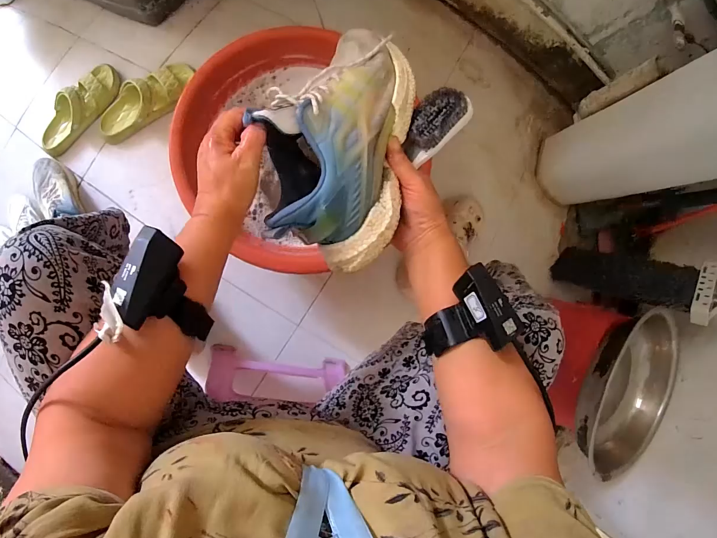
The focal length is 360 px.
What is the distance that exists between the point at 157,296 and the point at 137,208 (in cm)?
57.0

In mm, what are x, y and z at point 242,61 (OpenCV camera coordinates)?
(-195, -371, 546)

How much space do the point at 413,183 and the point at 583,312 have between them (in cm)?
90.3

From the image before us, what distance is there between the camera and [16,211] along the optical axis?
0.534 meters

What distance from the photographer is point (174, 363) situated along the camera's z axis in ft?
0.866

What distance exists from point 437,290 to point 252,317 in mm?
487

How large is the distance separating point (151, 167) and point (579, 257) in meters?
1.167

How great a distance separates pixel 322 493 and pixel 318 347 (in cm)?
57.7

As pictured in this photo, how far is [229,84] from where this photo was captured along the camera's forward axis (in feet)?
1.924

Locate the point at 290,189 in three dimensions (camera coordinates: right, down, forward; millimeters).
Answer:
(-70, -83, 370)

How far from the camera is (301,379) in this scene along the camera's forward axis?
2.206ft

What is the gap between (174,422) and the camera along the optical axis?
30.1 cm

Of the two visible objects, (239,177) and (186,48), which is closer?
(239,177)

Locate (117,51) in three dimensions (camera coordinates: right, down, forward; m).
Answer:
(-0.548, -0.521, 0.601)

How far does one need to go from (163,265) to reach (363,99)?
0.803ft

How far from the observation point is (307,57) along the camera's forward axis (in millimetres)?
634

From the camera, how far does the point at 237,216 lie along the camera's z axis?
294 mm

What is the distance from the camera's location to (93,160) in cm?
63.4

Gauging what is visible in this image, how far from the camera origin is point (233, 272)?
0.688m
